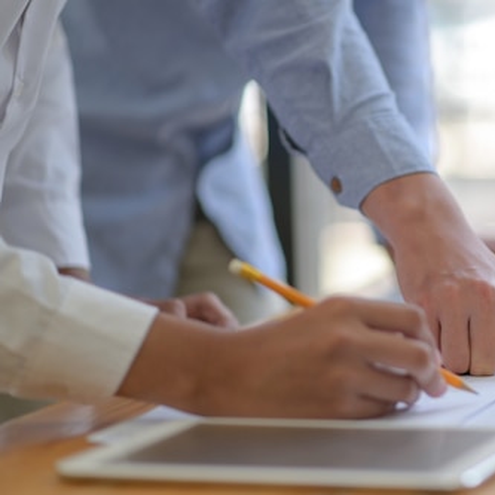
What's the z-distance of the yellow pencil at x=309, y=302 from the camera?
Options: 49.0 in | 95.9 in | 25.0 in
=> 49.0 in
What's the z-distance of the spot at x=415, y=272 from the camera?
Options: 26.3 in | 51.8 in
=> 51.8 in
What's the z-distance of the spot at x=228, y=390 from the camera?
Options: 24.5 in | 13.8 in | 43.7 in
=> 43.7 in
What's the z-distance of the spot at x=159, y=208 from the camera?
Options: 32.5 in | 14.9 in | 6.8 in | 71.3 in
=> 71.3 in
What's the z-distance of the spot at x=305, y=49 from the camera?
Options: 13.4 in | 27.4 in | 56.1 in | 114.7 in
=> 56.1 in
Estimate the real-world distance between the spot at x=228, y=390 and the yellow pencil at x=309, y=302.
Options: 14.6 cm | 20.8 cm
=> 14.6 cm
